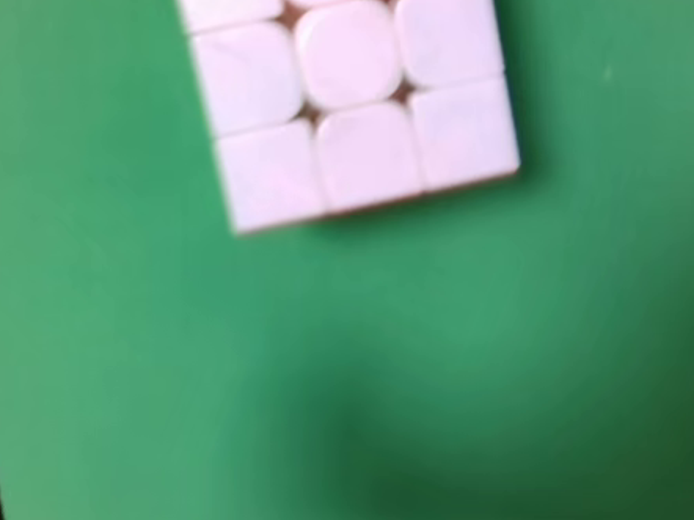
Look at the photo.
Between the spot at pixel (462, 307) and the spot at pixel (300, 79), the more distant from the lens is the spot at pixel (462, 307).
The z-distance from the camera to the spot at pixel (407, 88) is 18.1 cm.
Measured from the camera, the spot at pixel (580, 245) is 24.5 cm away.
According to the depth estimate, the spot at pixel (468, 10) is 17.8 cm from the camera.
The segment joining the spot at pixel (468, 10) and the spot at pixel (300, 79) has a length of 3.4 cm.
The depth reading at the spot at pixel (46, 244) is 23.8 cm.
